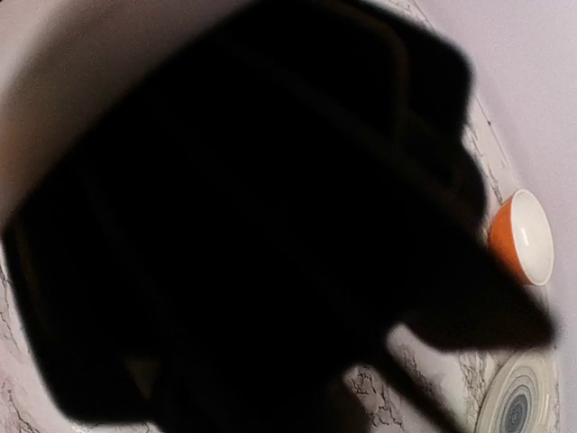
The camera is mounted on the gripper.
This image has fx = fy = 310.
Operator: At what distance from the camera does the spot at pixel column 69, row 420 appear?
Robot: Somewhere near 0.147m.
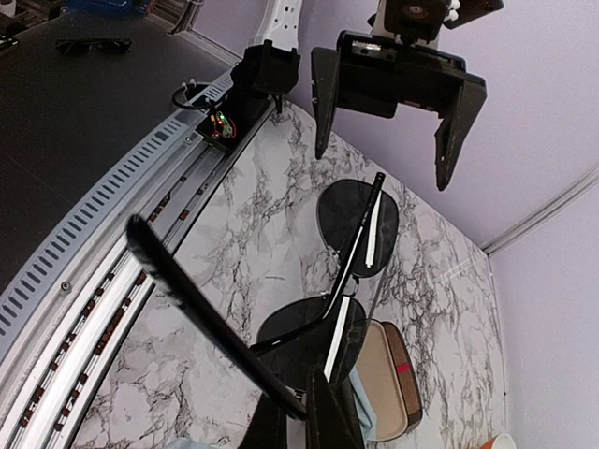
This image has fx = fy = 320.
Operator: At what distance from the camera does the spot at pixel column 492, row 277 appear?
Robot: Somewhere near 0.780m.
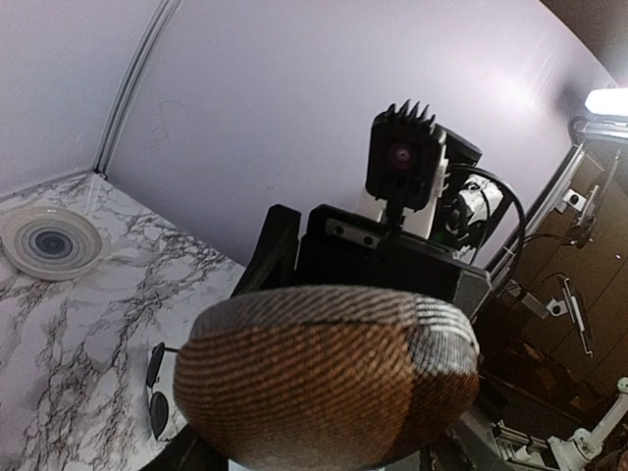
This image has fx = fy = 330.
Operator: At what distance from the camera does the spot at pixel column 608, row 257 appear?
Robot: Somewhere near 2.371m.
